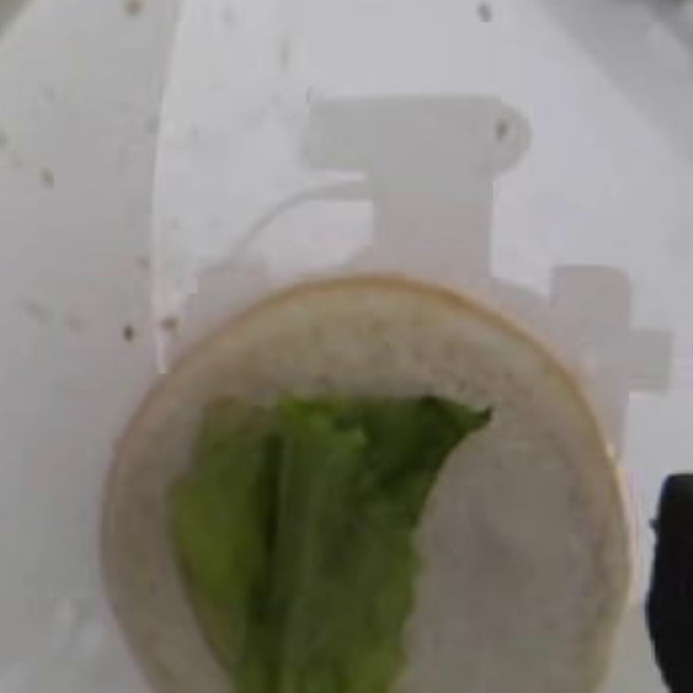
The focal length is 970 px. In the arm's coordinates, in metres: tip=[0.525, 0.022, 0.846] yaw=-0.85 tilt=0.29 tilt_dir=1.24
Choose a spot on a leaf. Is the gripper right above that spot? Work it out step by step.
Leaf: pixel (306, 576)
Going straight down, the gripper lands at: (340, 474)
Gap right in the picture: about -0.005 m
Gap up in the picture: about -0.018 m
Picture right, in the arm's axes = (cos(yaw), sin(yaw)) = (cos(-0.85), sin(-0.85)) = (0.660, -0.751)
Picture up, in the arm's axes = (-sin(yaw), cos(yaw)) = (0.751, 0.660)
Move = gap right * picture right + gap up * picture up = -0.005 * (0.660, -0.751) + (-0.018) * (0.751, 0.660) = (-0.017, -0.008) m
New position = tip + move = (0.525, 0.022) + (-0.017, -0.008) = (0.508, 0.014) m
Length of the move = sqrt((-0.017)^2 + (-0.008)^2) = 0.019 m
Lined up (within 0.02 m)? 0.019 < 0.02, so yes
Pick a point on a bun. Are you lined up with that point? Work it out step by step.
Bun: pixel (530, 530)
Going straight down, the gripper lands at: (340, 474)
Gap right in the picture: about 0.030 m
Gap up in the picture: about -0.017 m
Picture right, in the arm's axes = (cos(yaw), sin(yaw)) = (cos(-0.85), sin(-0.85)) = (0.660, -0.751)
Picture up, in the arm's axes = (-sin(yaw), cos(yaw)) = (0.751, 0.660)
Move = gap right * picture right + gap up * picture up = 0.030 * (0.660, -0.751) + (-0.017) * (0.751, 0.660) = (0.007, -0.034) m
New position = tip + move = (0.525, 0.022) + (0.007, -0.034) = (0.532, -0.012) m
Length of the move = sqrt(0.007^2 + (-0.034)^2) = 0.035 m
Lined up (within 0.02 m)? 0.035 >= 0.02, so no
